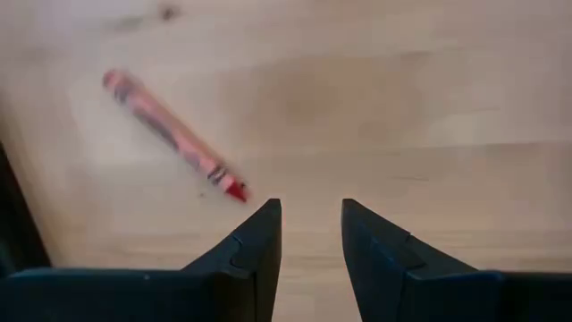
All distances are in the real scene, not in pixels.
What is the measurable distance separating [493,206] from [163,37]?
18.2 centimetres

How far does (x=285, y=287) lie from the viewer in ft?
0.58

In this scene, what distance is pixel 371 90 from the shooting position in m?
0.13

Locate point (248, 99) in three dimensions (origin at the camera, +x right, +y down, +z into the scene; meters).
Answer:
(-0.019, -0.031, 0.141)

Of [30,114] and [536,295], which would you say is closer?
[536,295]

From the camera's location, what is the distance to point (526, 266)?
15.4cm

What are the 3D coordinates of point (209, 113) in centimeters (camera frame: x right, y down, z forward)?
(-3.9, -2.5, 14.6)

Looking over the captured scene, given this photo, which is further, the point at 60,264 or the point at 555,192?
the point at 60,264

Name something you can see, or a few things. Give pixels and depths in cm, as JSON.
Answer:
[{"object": "single reddish crayon", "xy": [174, 137], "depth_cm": 15.2}]

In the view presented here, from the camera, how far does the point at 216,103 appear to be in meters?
0.14

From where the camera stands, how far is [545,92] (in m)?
0.12

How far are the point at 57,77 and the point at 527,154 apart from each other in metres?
0.24

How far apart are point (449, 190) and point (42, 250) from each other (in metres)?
0.25

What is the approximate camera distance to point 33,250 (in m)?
0.18

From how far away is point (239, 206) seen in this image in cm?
16.2

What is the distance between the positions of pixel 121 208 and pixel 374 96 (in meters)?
0.16

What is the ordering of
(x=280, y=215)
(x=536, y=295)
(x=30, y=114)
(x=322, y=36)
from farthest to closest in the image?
(x=30, y=114) > (x=322, y=36) > (x=280, y=215) > (x=536, y=295)

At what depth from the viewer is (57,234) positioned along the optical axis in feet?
0.61
